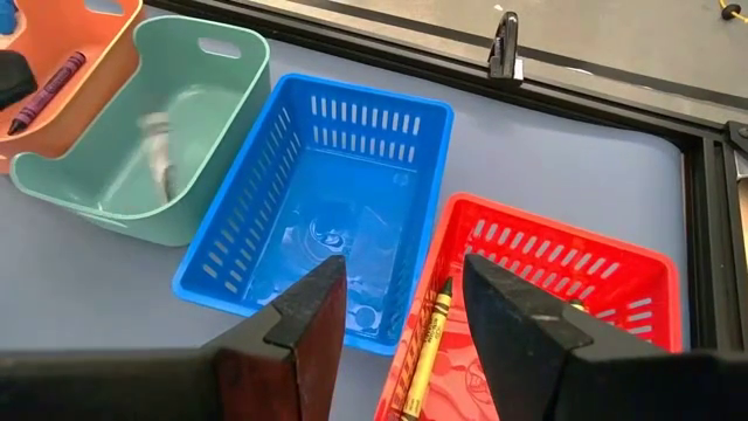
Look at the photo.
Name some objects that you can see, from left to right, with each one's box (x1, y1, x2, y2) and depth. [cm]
1. orange plastic bin: [0, 0, 145, 173], 30.5 cm
2. green plastic bin: [11, 16, 270, 246], 30.0 cm
3. blue plastic basket: [173, 75, 453, 356], 27.4 cm
4. red plastic basket: [375, 194, 683, 421], 19.5 cm
5. yellow crayon: [401, 277, 452, 421], 19.9 cm
6. black clamp: [489, 12, 524, 87], 29.4 cm

